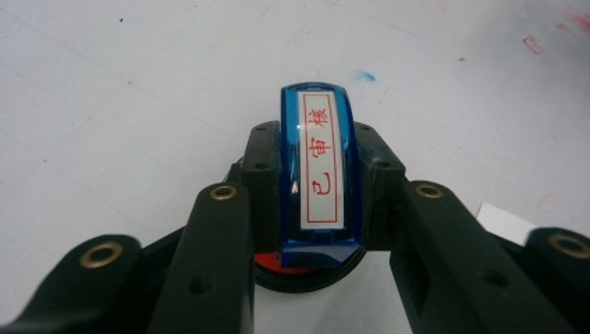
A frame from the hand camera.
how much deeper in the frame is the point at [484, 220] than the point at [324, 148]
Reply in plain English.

The distance from the camera to the point at [484, 220] exceeds that to the point at [324, 148] by 4.6 centimeters.

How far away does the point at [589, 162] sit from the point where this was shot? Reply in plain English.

The point at [589, 162] has a depth from the camera of 15.0 centimeters.

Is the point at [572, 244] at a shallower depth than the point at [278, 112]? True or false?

True.

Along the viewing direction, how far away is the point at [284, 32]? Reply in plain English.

The scene depth at the point at [284, 32] is 19.0 centimeters.

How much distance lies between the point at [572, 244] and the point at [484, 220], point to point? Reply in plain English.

The Euclidean distance from the point at [572, 244] to the point at [484, 220] measures 8.0 centimeters.

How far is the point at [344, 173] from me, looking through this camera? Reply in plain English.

From where the picture was taken, the point at [344, 173] is about 9.1 centimeters away.

